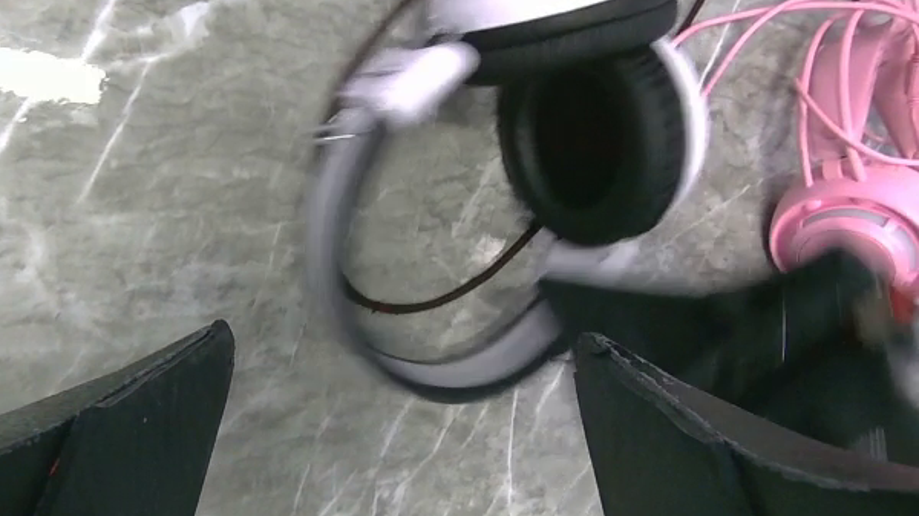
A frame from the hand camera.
> Which side of the ear cup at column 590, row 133, left or right from the camera's view, can a gripper come in from sideways with no risk of bumping the pink headset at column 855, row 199?
left
> Is less or more of the pink headset found on the photo's right half than on its left half?
more
> If the gripper swept sideways toward the ear cup, which of its sides, right or left, would the gripper reach first, as seen from the camera?
left
